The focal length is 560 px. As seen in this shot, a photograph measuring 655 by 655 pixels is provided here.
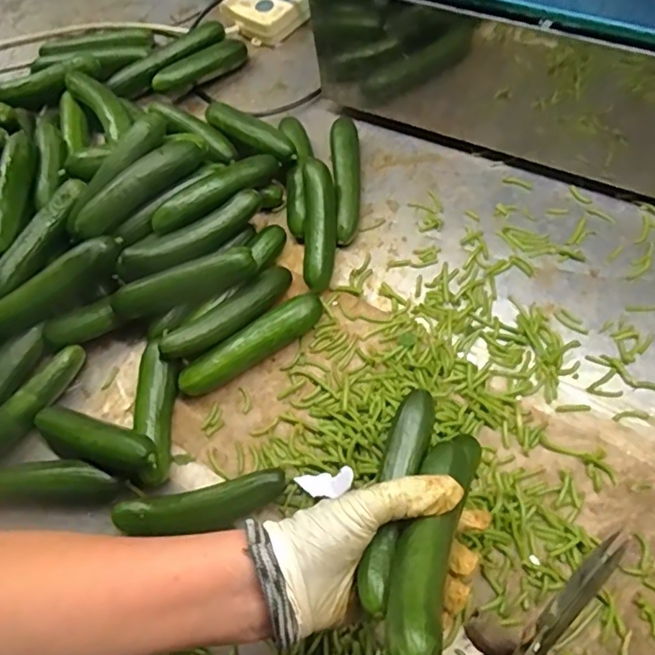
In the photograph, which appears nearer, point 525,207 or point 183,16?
point 525,207

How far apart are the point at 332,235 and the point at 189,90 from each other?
0.287m

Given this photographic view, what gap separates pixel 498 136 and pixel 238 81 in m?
0.315

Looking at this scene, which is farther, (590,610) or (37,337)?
(37,337)

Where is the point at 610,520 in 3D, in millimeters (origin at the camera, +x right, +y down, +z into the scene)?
(209, 142, 413)

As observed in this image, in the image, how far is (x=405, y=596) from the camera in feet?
0.898

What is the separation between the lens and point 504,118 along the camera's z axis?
0.580 m

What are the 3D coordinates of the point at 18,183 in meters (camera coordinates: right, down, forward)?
(-0.296, -0.137, 0.534)

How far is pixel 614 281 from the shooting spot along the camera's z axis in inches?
19.61

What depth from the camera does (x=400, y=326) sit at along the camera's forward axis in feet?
1.634

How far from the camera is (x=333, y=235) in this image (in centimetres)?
51.9

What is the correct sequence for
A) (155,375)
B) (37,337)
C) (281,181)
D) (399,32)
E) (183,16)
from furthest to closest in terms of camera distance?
(183,16) > (399,32) > (281,181) > (37,337) > (155,375)

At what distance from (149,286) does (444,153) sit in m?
0.325

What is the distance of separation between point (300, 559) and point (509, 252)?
1.141 ft

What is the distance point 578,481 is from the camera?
1.391 feet

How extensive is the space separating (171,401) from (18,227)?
8.83 inches

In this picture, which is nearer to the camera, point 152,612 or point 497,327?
point 152,612

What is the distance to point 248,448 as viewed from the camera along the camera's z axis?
18.37 inches

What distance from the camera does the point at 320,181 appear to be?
51.4 cm

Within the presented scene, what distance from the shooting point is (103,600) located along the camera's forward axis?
29.5 cm

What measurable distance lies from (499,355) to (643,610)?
0.206 meters

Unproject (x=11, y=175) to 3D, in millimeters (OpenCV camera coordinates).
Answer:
(-300, -145, 531)

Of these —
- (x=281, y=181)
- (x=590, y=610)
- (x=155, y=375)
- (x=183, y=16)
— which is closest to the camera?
(x=590, y=610)
